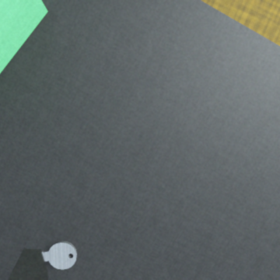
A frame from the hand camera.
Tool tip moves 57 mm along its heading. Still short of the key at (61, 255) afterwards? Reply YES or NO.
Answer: YES
